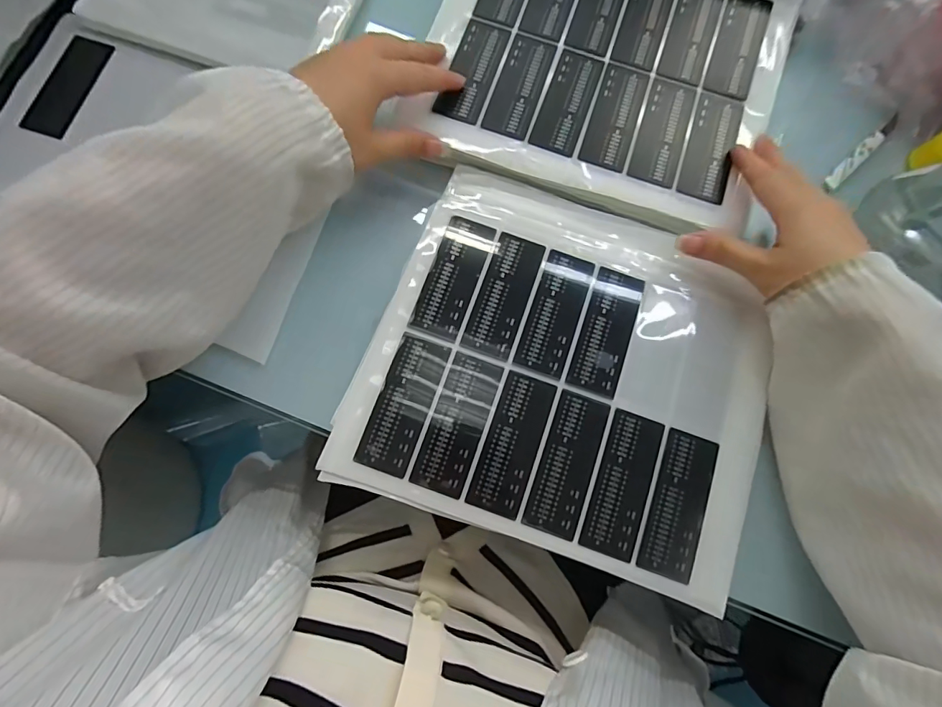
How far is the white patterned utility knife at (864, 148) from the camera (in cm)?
38.7
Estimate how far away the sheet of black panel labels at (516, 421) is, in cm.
31.5
